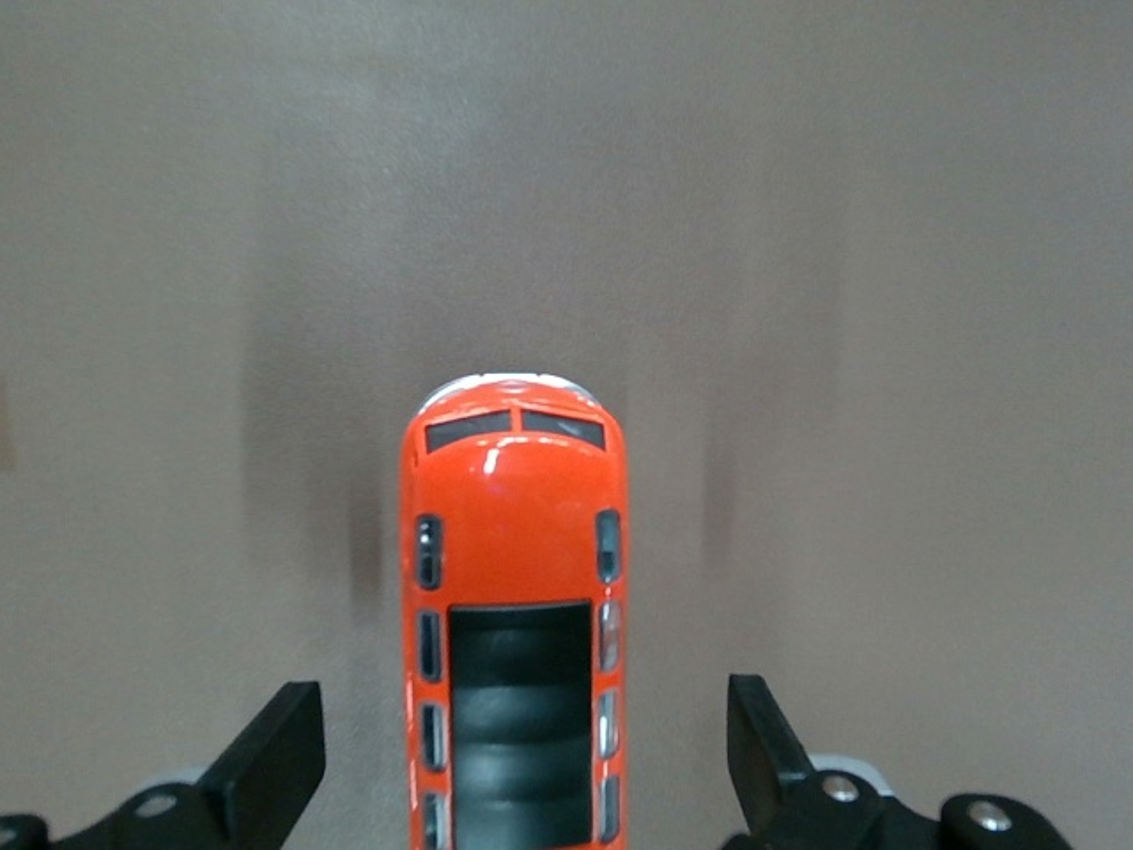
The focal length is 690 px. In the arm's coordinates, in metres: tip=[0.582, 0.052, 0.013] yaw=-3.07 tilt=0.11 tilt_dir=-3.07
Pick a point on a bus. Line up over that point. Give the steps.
Bus: pixel (516, 620)
Going straight down, the gripper lands at: (528, 692)
Error right in the image: about -0.003 m
Error up in the image: about 0.029 m
Image right, in the arm's axes = (cos(yaw), sin(yaw)) = (cos(-3.07), sin(-3.07)) = (-0.997, -0.072)
Image up, in the arm's axes = (-sin(yaw), cos(yaw)) = (0.072, -0.997)
Move = error right * image right + error up * image up = -0.003 * (-0.997, -0.072) + 0.029 * (0.072, -0.997) = (0.005, -0.029) m
Goal = tip + move = (0.582, 0.052) + (0.005, -0.029) = (0.587, 0.023) m
Length of the move = sqrt(0.005^2 + (-0.029)^2) = 0.029 m
Lined up to begin with (within 0.02 m)? 0.029 >= 0.02, so no
